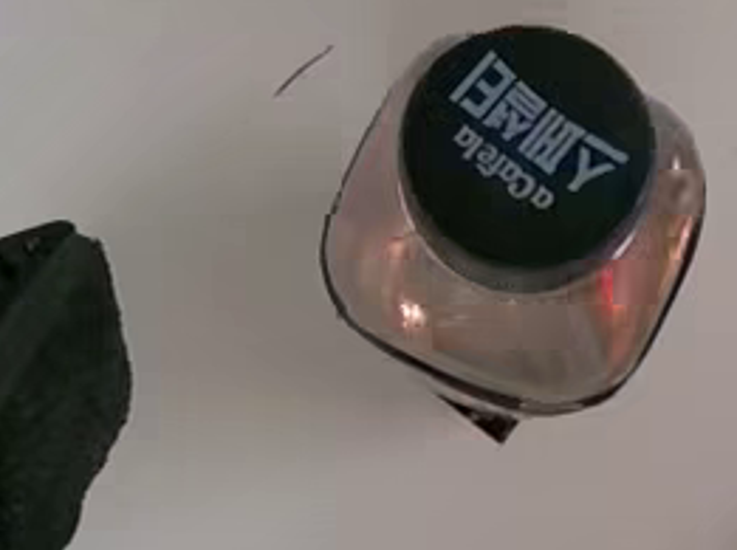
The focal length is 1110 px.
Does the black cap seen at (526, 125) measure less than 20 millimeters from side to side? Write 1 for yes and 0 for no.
0
